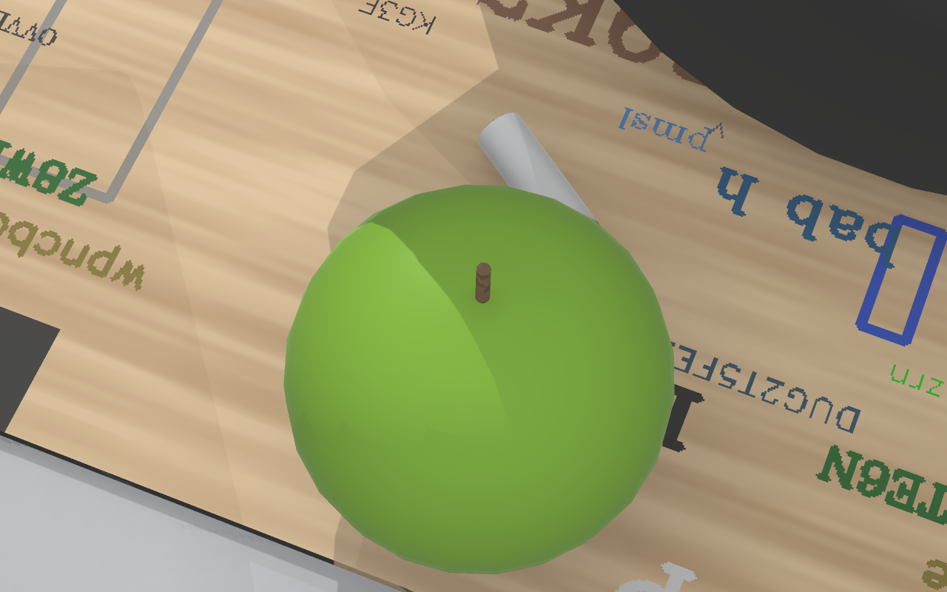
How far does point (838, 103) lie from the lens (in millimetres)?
462

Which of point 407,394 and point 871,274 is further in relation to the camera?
point 871,274

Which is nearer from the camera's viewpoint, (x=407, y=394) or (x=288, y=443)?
(x=407, y=394)

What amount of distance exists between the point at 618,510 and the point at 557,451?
28 millimetres

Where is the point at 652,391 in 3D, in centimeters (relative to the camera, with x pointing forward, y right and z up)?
(39.2, 3.2, -1.7)

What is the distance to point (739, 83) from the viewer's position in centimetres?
46.2

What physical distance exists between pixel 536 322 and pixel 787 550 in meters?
0.084

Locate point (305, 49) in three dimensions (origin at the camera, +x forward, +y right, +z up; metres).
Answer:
(0.481, -0.036, 0.053)

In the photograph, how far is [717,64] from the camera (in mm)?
464

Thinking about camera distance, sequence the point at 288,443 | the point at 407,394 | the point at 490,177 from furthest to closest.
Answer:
the point at 490,177 → the point at 288,443 → the point at 407,394

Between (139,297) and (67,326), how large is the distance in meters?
0.016

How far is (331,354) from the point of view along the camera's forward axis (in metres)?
0.386

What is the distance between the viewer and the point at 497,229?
0.389 m

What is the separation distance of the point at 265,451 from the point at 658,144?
10.7 cm

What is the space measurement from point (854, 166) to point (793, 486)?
0.221ft

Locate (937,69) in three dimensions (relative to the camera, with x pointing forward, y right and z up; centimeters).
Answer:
(47.0, 9.8, 4.8)

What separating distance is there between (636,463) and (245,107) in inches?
5.21

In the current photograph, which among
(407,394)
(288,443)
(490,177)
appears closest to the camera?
(407,394)

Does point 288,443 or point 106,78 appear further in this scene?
point 106,78

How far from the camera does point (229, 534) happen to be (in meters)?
0.433

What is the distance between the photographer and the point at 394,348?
379 mm

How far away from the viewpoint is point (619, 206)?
1.525 feet

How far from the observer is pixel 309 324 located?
394mm
